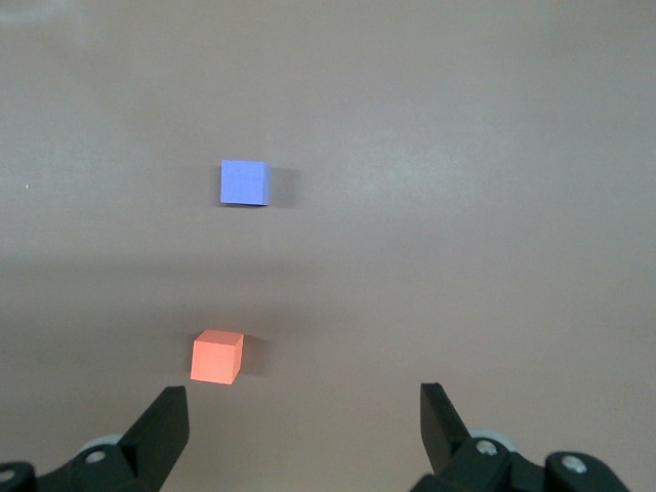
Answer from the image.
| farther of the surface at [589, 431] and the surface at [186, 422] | the surface at [589, 431] |
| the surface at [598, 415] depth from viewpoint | 25.3 inches |
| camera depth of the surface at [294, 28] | 23.2 inches |
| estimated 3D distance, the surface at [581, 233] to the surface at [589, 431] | 12.9 inches |
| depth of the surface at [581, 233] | 24.2 inches |
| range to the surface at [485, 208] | 24.1 inches |
